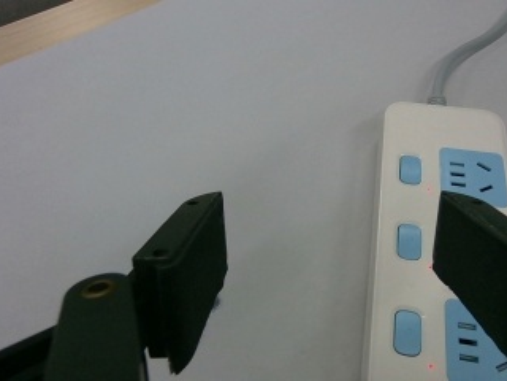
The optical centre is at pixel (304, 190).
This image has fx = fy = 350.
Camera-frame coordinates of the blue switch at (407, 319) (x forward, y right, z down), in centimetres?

(15.4, 4.6, 5.8)

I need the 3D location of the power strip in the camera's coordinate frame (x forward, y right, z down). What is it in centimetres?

(19.5, 8.1, -2.1)

